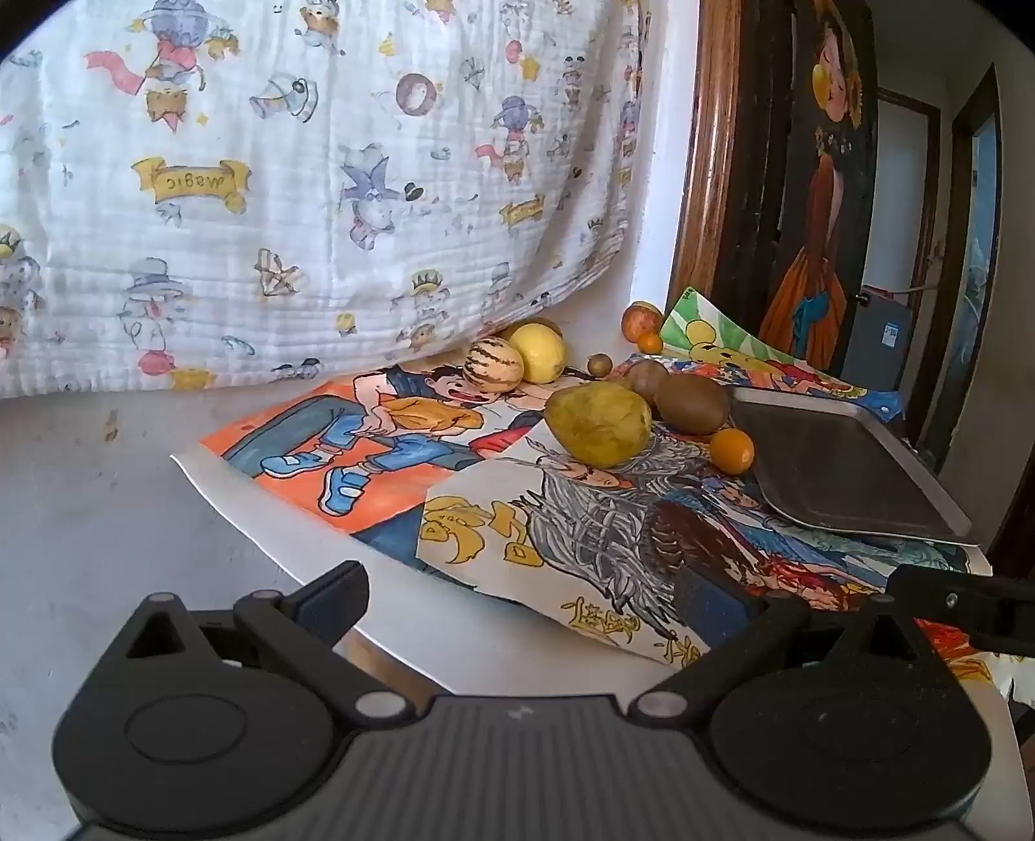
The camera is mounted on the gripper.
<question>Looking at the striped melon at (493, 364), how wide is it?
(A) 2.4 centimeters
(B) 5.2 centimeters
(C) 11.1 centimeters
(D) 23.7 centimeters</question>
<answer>B</answer>
